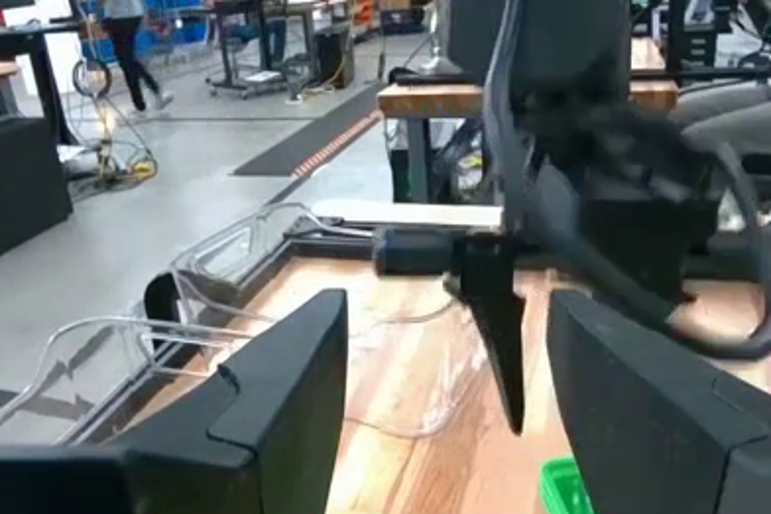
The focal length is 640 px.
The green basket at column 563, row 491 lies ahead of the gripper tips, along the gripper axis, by 165 millimetres.
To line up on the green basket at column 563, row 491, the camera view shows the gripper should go down.
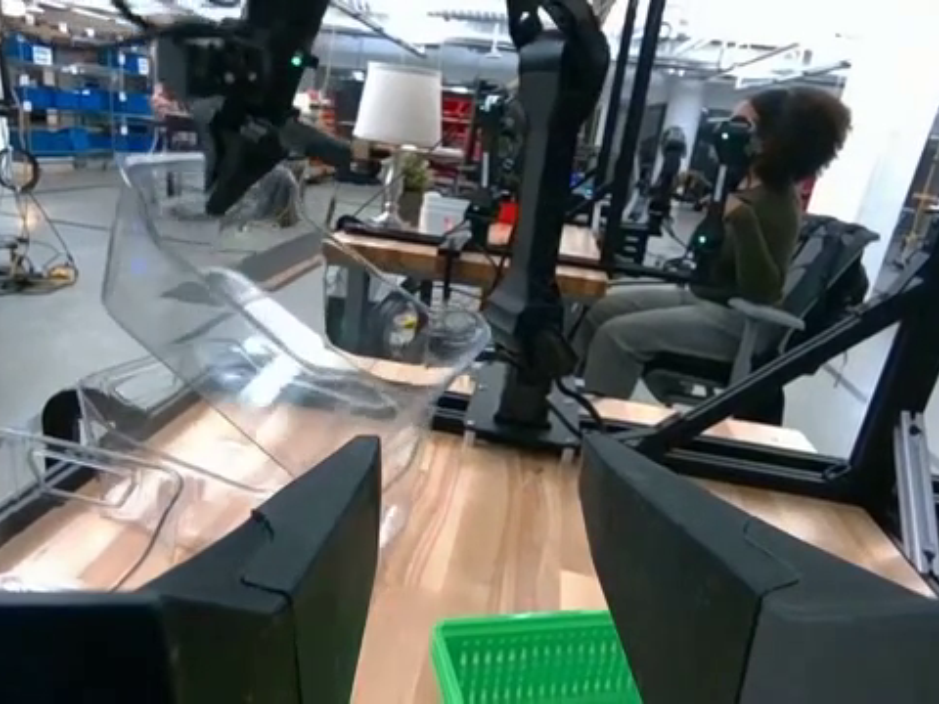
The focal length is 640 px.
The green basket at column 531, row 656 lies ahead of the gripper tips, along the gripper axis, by 178 millimetres.
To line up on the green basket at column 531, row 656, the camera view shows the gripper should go down.
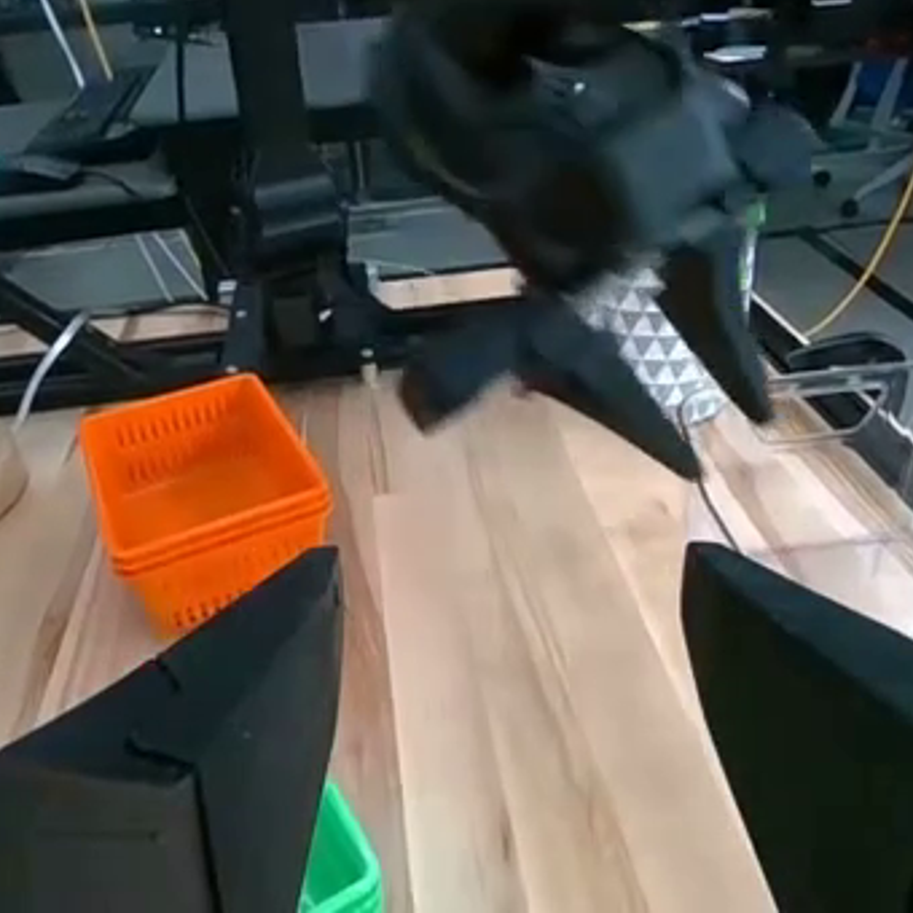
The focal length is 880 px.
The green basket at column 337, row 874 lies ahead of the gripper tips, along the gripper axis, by 129 millimetres.
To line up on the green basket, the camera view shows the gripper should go down.
